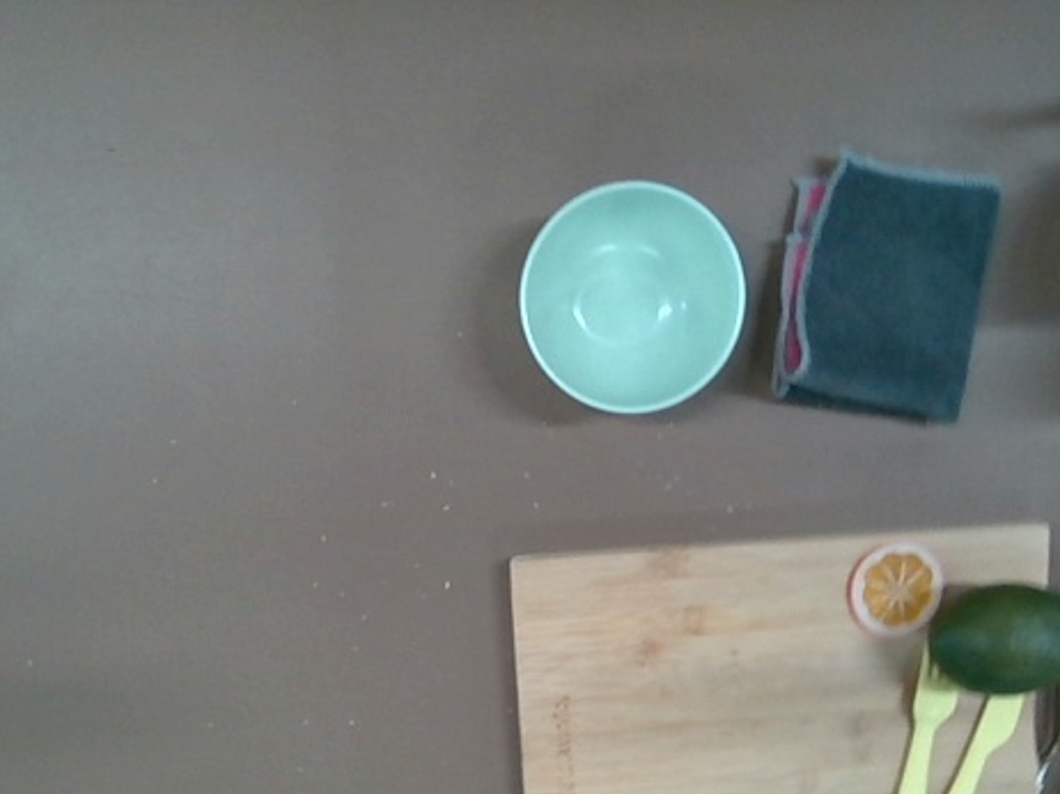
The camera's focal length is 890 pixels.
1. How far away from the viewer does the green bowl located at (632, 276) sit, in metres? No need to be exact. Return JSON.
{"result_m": 0.51}
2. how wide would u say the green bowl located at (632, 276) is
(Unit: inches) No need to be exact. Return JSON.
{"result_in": 5}
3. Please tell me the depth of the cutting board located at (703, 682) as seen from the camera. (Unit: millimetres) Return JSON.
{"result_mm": 551}
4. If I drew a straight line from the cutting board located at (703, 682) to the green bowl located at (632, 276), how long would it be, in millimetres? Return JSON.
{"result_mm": 249}
